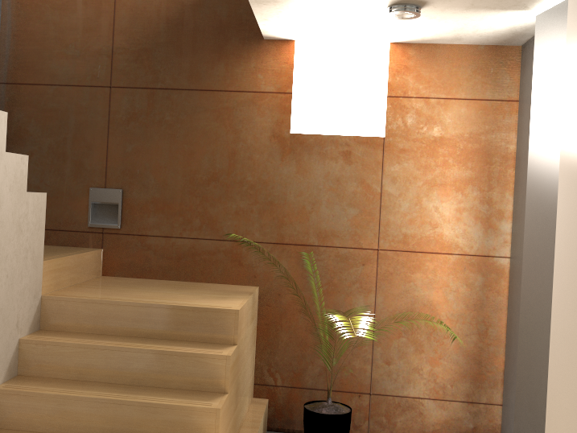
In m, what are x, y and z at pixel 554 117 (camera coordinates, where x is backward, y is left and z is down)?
(-3.46, -1.26, -0.47)

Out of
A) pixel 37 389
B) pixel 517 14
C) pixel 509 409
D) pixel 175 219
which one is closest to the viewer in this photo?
pixel 37 389

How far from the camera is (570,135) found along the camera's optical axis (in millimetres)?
2818

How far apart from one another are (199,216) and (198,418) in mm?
1751

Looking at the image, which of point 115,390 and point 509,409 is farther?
point 509,409

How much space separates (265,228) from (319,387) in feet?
3.51

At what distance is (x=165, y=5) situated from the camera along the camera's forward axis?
4623 mm

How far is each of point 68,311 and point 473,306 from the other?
2.46 m

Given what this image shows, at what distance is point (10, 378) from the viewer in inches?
132

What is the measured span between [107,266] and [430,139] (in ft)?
7.39

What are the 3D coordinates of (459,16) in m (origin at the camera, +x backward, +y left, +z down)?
(-3.87, -0.92, -1.07)

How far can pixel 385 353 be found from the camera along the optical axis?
4.59 m

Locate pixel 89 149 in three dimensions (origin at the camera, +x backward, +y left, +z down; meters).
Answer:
(-4.67, 1.32, -0.45)

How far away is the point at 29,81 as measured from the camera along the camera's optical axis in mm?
4686

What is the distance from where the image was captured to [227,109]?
461 centimetres

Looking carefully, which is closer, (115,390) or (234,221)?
(115,390)

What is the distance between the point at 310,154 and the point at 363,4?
1.15m

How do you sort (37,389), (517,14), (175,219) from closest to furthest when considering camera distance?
(37,389) < (517,14) < (175,219)

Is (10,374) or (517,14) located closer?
(10,374)

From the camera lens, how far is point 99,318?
144 inches

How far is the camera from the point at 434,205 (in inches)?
179

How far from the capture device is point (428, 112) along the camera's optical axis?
14.9 feet

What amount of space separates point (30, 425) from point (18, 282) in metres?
0.67
